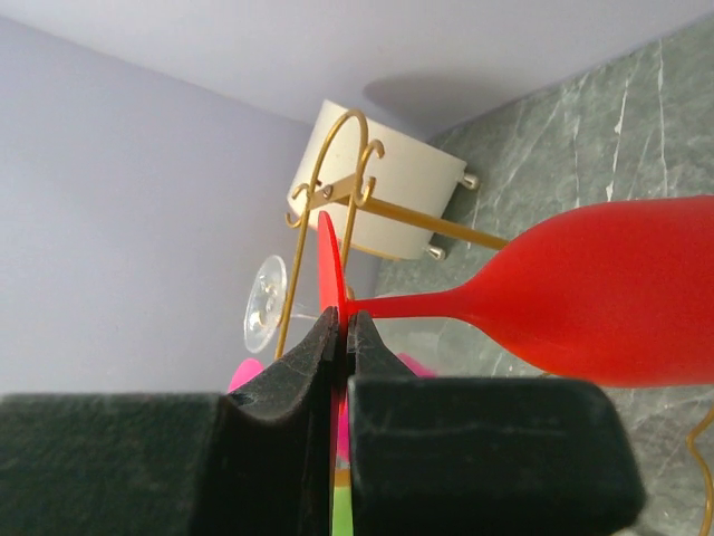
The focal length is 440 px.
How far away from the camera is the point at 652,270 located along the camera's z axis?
0.151m

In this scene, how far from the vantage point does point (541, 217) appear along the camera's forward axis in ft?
1.813

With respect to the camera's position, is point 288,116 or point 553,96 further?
point 288,116

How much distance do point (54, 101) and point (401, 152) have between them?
577 mm

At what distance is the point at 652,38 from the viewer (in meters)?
0.470

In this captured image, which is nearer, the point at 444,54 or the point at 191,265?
the point at 444,54

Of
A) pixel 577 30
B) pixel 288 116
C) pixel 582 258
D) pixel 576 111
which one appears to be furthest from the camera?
pixel 288 116

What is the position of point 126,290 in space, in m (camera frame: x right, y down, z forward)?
(-0.410, 0.045, 0.748)

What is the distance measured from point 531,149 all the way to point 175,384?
0.702m

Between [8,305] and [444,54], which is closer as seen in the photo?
[444,54]

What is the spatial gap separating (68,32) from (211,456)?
884 millimetres

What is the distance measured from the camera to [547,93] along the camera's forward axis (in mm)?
594

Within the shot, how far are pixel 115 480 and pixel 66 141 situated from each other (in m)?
0.854

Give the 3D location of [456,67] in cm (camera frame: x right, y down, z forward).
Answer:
(12.6, -27.1, 59.9)

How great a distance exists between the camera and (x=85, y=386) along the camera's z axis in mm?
721

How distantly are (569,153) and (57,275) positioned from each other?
785mm

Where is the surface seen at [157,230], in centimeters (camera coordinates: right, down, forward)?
(-36.6, -6.0, 76.9)

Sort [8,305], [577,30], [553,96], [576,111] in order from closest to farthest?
[577,30] → [576,111] → [553,96] → [8,305]

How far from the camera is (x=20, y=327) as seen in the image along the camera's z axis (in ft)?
2.244

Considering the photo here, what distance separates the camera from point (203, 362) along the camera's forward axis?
80.1 cm

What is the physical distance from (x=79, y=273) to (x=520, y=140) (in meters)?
0.725

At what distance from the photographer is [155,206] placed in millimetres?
769

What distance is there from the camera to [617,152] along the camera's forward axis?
0.477m
